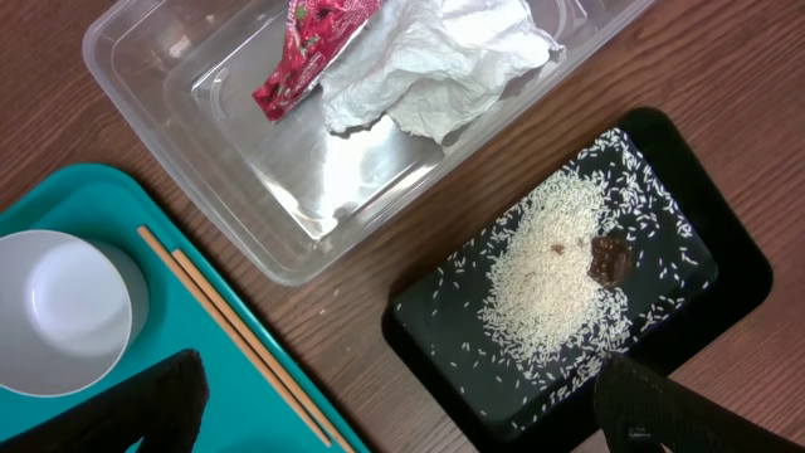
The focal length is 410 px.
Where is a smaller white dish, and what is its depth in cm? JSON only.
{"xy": [73, 290], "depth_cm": 32.4}
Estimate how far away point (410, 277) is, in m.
0.35
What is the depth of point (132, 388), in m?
0.07
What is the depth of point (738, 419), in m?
0.06
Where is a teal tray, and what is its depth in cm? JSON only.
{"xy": [91, 203], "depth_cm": 32.5}
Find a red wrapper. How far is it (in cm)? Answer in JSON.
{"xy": [325, 20], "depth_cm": 28.6}
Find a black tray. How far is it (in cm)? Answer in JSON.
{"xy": [674, 339], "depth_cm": 34.9}
